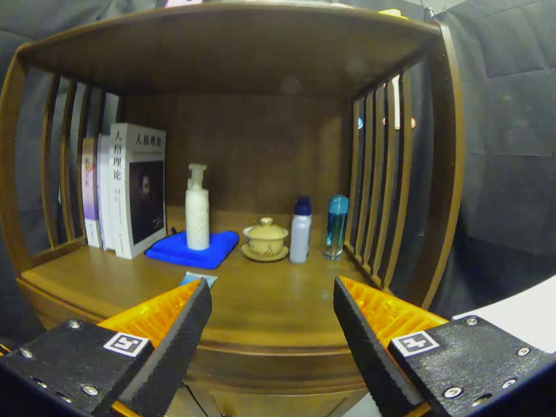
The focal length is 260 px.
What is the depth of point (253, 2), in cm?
19.3
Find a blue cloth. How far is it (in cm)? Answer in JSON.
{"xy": [190, 257], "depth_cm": 40.7}
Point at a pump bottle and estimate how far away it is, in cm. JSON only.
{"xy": [197, 209], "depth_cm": 44.8}
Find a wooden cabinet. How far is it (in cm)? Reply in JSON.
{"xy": [232, 65], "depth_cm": 36.2}
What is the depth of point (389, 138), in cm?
32.5
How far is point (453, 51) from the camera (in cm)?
17.9
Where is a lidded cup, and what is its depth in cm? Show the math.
Pixel: (265, 240)
Edge pixels: (245, 240), (284, 240)
Span in pixels = 284 − 245 = 39 px
True span ≈ 6.7 cm
Depth = focal length × true span ÷ span in pixels = 260 × 6.7 ÷ 39 = 44.7 cm
